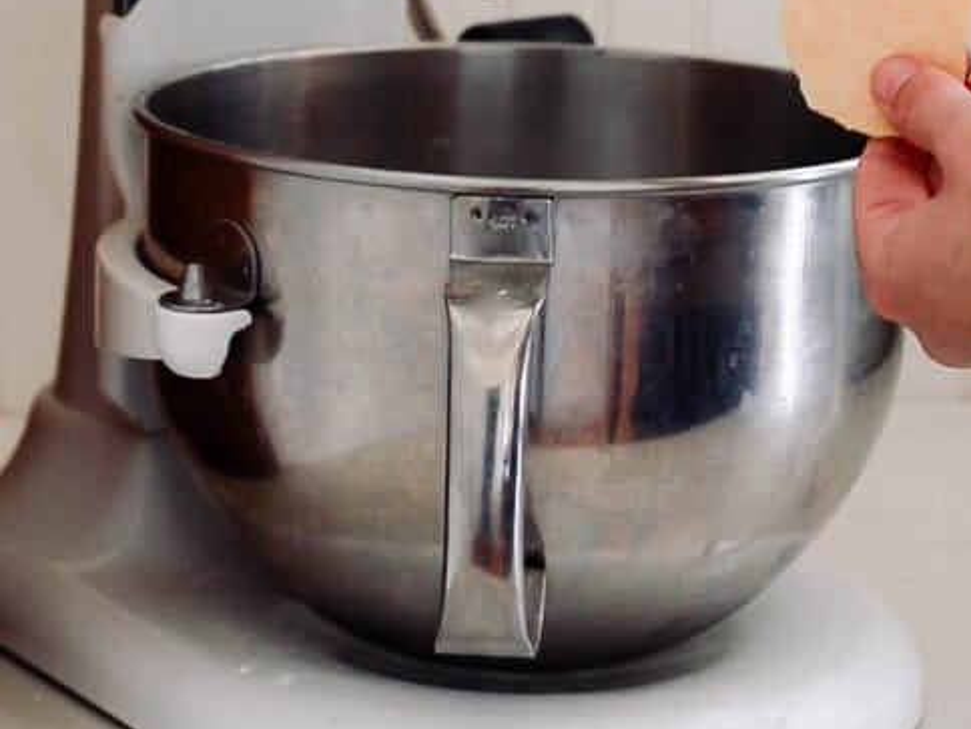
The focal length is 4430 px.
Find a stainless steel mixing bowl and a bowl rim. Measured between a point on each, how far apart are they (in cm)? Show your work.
Stainless steel mixing bowl: pixel (520, 336), depth: about 137.5 cm
Bowl rim: pixel (478, 183), depth: about 138.2 cm
Gap across the image: about 4.9 cm
Depth gap = 138.2 - 137.5 = 0.7 cm
Distance = sqrt(gap across the image^2 + depth gap^2) = sqrt(4.9^2 + 0.7^2) = 4.9 cm
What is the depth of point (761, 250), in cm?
141.8
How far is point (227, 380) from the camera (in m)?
1.449
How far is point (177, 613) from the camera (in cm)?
151.4
